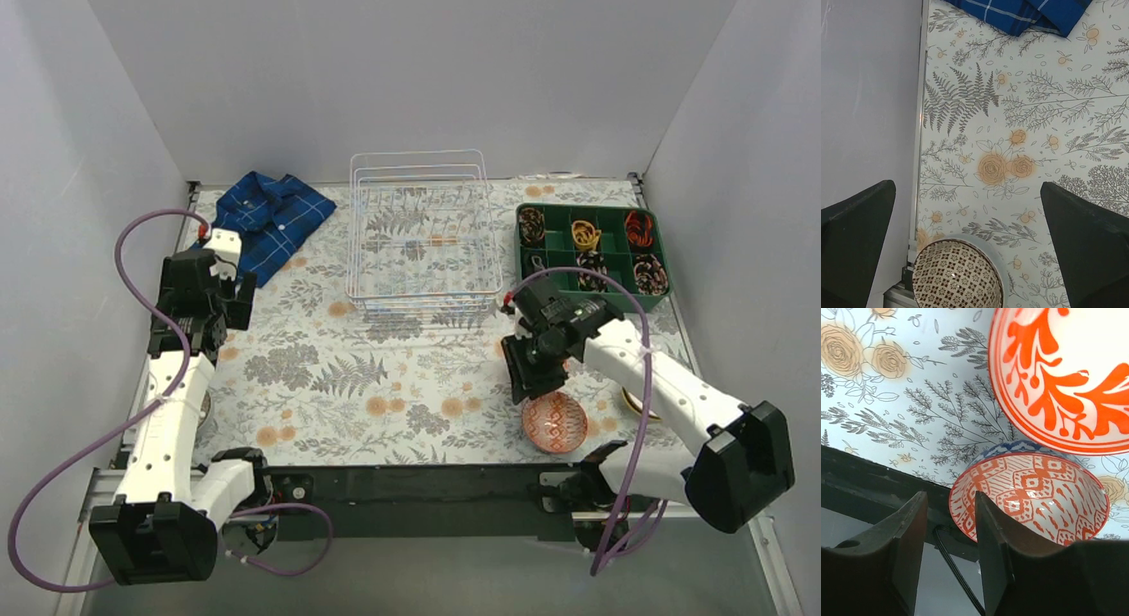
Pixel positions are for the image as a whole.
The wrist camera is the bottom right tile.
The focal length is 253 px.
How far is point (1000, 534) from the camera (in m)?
0.083
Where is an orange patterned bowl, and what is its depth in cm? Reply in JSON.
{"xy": [1036, 494], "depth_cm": 21.0}
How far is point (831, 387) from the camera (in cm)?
22.2
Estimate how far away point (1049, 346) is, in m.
0.150
